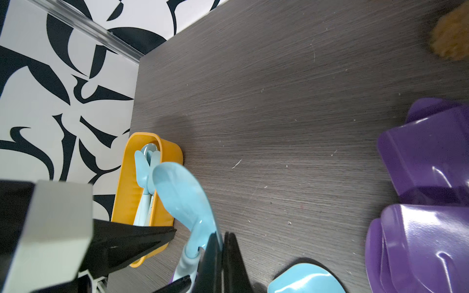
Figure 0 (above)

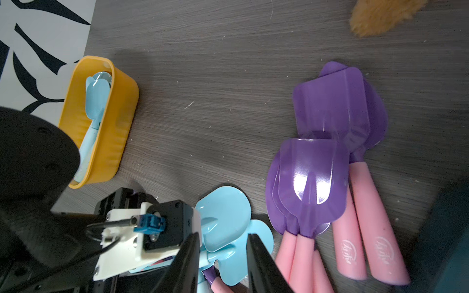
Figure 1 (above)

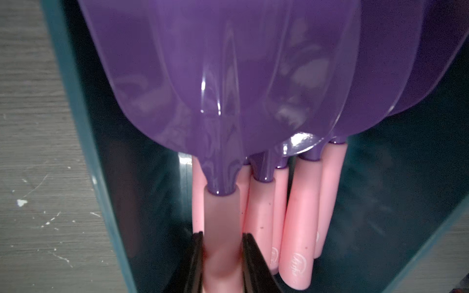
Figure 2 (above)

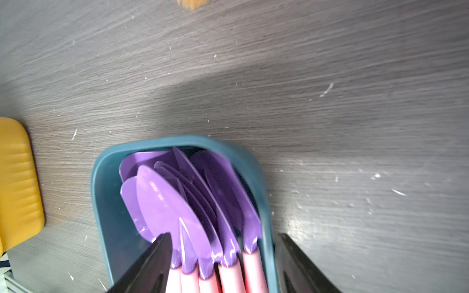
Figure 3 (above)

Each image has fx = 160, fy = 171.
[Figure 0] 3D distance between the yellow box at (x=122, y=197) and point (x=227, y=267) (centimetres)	41.8
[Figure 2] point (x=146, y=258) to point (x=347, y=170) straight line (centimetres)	16.2
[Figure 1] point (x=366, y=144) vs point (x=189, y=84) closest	point (x=366, y=144)
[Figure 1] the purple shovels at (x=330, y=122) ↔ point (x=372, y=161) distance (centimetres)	6.2
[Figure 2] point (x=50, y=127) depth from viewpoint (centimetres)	12.5
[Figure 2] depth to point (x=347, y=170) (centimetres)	13.2
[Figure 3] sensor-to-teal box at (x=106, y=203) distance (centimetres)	14.9
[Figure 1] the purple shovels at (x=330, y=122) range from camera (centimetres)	18.3
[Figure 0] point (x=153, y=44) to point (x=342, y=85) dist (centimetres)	58.0
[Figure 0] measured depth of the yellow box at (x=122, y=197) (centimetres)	39.6
